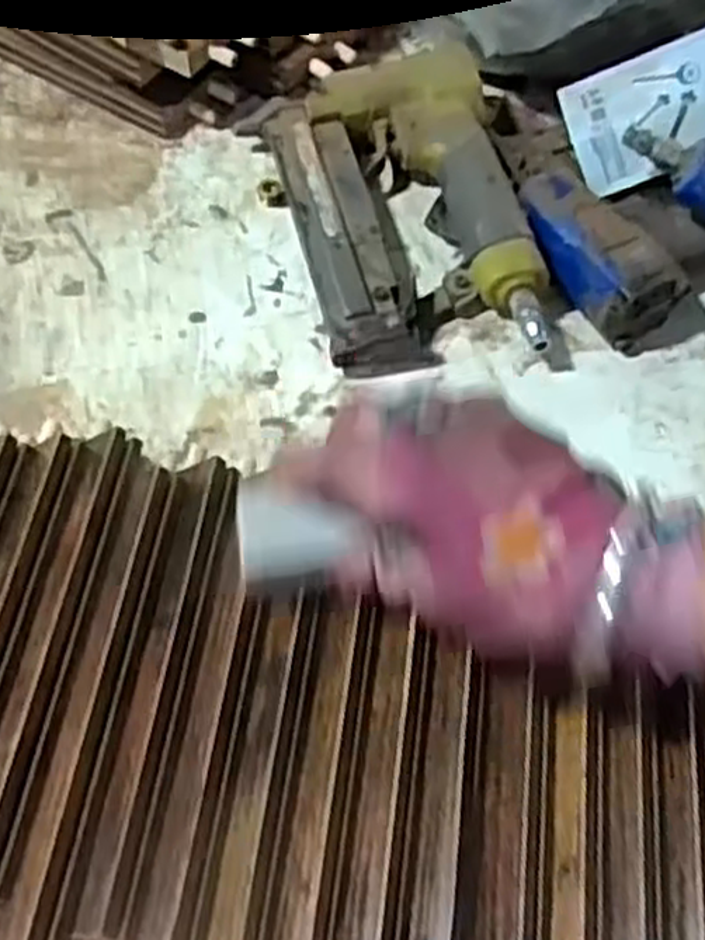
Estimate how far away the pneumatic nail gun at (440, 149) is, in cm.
54.6
